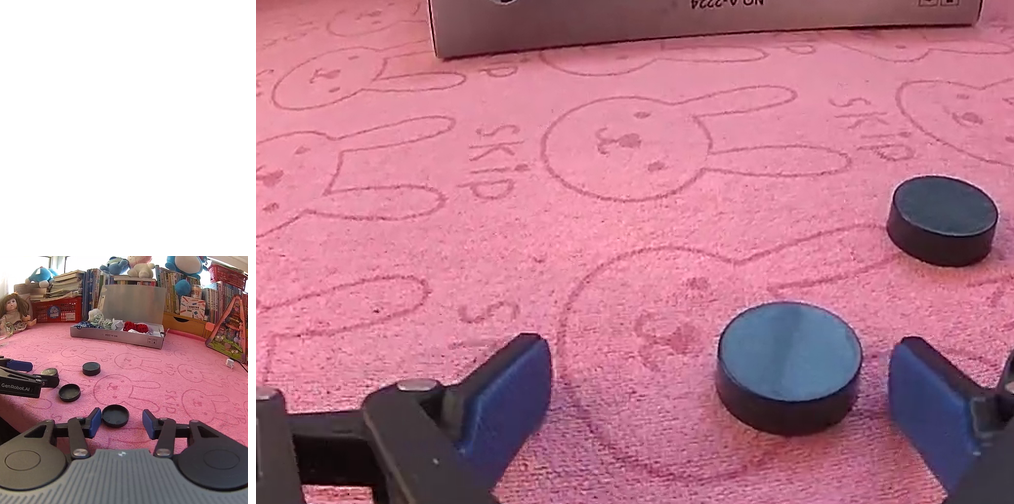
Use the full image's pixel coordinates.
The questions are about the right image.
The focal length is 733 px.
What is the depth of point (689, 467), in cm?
14.5
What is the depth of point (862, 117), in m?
0.28
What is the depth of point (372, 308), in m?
0.18
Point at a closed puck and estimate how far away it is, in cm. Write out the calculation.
Position in the image: (789, 367)
Endpoints: (716, 356), (858, 380)
Apparent size = sqrt((858 - 716)**2 + (380 - 356)**2) = 144 px
Physical size ~ 3.1 cm
Depth = focal length * physical size / apparent size = 733 * 3.1 / 144 = 15.8 cm
